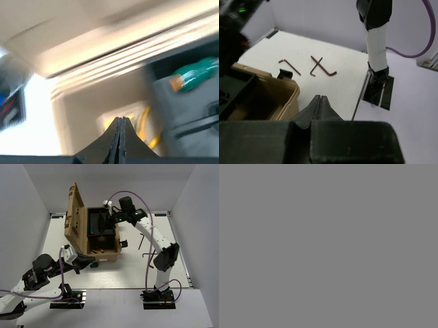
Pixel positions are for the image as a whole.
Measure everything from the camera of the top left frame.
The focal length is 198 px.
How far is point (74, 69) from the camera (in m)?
0.298
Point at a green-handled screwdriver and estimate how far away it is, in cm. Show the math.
Location: (196, 73)
Edges: (199, 60), (208, 78)
Size in pixels = sqrt((208 - 199)^2 + (78 - 60)^2) = 20 px
Physical size ≈ 2.9 cm
Depth = focal length * physical size / size in pixels = 198 * 2.9 / 20 = 28.7 cm
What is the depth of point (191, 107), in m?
0.288
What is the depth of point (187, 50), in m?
0.268
